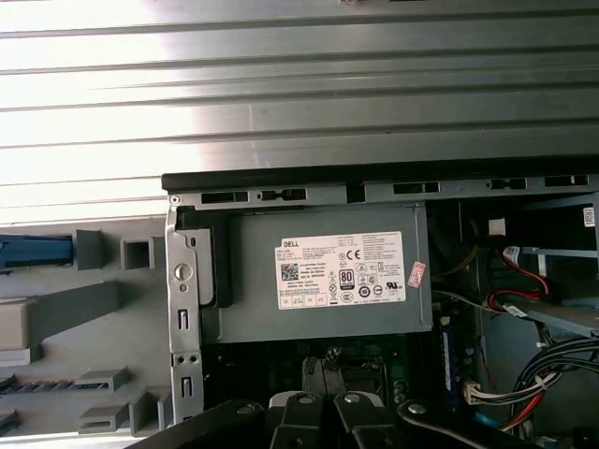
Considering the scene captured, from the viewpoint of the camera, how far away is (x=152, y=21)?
1.253 feet

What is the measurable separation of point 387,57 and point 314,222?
0.254 meters

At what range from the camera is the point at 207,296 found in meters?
0.209

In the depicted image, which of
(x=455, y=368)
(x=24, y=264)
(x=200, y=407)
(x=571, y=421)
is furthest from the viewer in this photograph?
(x=571, y=421)

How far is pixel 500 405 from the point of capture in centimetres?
33.0

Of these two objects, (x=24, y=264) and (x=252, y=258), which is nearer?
(x=252, y=258)

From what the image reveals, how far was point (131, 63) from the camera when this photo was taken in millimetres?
380

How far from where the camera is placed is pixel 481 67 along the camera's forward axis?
38.8 centimetres

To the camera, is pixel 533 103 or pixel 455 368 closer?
pixel 455 368

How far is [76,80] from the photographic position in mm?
379

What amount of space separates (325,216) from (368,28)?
0.876 feet

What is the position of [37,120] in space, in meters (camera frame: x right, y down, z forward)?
(-0.269, -0.112, 0.377)

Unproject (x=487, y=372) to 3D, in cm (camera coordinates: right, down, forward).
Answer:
(18.5, 14.2, 36.1)

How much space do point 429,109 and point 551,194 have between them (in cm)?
19.5

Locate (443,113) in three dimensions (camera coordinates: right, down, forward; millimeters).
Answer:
(150, -120, 385)

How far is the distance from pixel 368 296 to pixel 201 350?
0.334 ft

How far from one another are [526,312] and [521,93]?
23.9 centimetres

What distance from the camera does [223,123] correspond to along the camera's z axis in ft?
1.250

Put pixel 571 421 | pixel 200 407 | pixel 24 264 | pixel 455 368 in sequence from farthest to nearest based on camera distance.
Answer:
1. pixel 571 421
2. pixel 455 368
3. pixel 24 264
4. pixel 200 407

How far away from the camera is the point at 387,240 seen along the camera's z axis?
22.4 cm

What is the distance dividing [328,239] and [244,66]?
24.8 centimetres

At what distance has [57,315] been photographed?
0.268m

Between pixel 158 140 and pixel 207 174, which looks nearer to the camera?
pixel 207 174
